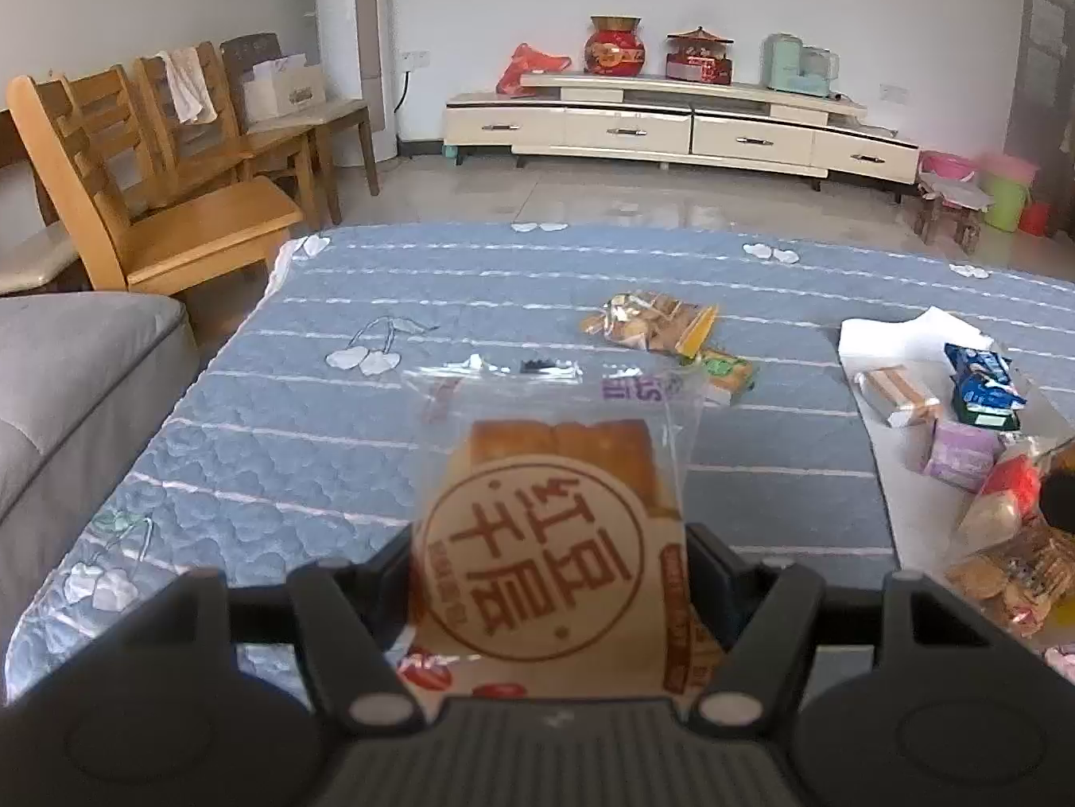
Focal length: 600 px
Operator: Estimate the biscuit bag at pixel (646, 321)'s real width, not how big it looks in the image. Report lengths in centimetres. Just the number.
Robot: 4.4
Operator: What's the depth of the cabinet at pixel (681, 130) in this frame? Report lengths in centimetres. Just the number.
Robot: 237.7
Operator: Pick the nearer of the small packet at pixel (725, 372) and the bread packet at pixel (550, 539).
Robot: bread packet
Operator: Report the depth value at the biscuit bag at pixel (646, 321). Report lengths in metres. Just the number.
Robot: 0.441
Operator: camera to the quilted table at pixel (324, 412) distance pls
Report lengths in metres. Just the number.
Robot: 0.407
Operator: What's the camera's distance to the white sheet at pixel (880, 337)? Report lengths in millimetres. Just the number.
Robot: 456
